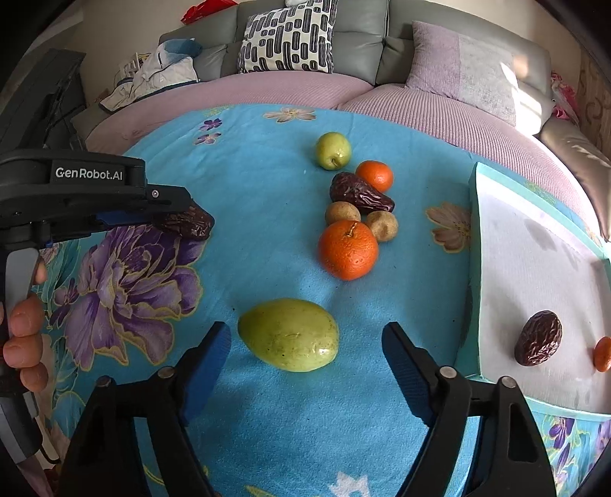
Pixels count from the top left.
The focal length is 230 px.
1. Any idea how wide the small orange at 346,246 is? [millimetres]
37 millimetres
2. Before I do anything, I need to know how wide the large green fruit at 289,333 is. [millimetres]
50 millimetres
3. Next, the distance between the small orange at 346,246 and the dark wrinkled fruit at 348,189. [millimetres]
61 millimetres
